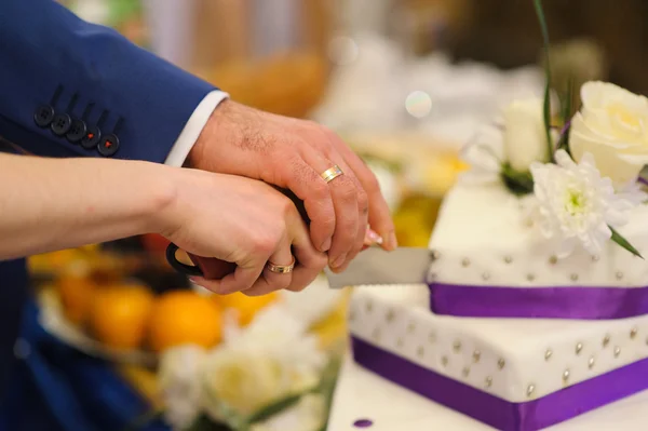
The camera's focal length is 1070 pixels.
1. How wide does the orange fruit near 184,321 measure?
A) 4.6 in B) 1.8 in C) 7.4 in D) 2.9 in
D)
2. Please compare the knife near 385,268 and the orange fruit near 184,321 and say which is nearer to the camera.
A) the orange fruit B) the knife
B)
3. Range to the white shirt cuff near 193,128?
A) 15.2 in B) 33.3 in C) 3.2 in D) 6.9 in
B)
